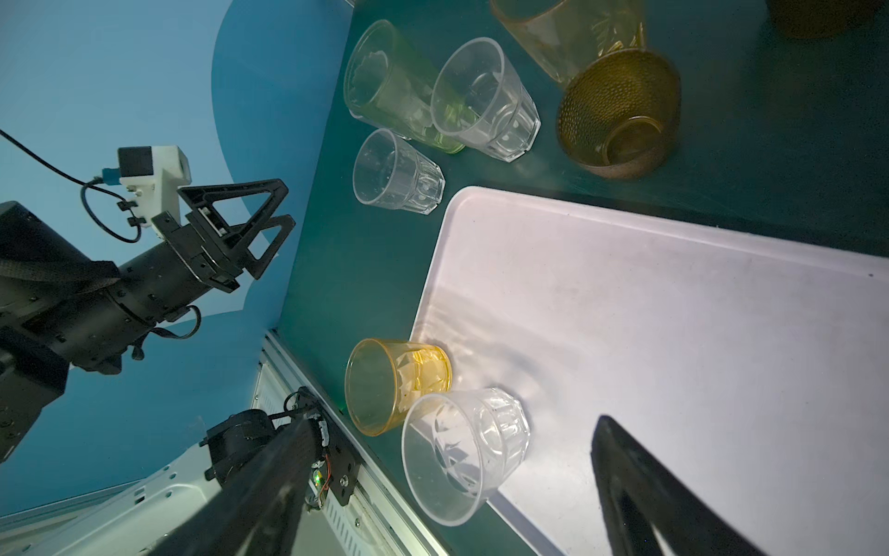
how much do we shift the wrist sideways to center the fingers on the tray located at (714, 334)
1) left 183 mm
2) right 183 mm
2) right 183 mm
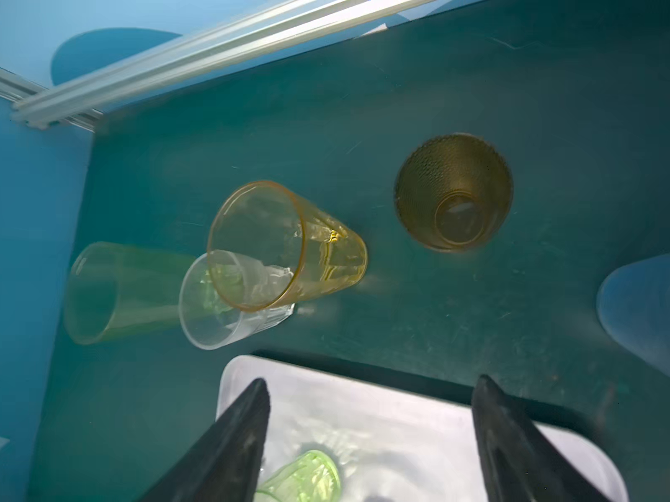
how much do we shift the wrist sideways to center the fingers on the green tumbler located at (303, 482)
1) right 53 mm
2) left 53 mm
2) left 53 mm
